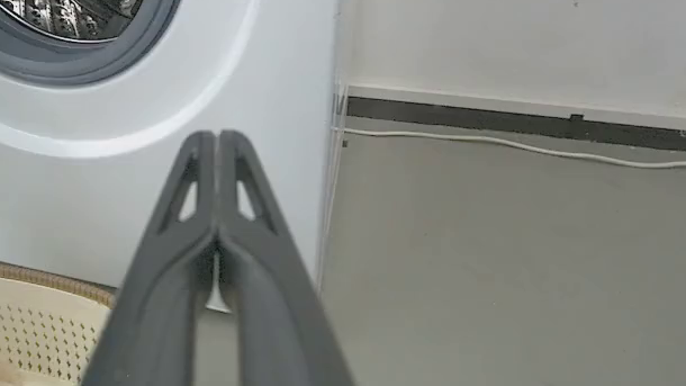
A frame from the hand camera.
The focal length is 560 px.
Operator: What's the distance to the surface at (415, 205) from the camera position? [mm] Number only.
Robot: 937
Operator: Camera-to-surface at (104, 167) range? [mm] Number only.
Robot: 560
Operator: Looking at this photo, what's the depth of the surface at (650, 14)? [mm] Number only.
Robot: 960
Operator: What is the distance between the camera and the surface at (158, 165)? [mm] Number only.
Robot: 549
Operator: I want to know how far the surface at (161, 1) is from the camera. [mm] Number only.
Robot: 459
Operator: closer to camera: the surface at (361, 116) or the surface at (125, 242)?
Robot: surface at (125, 242)
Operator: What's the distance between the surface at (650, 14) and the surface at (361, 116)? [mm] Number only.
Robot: 483
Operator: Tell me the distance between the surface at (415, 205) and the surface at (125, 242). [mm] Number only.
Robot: 477
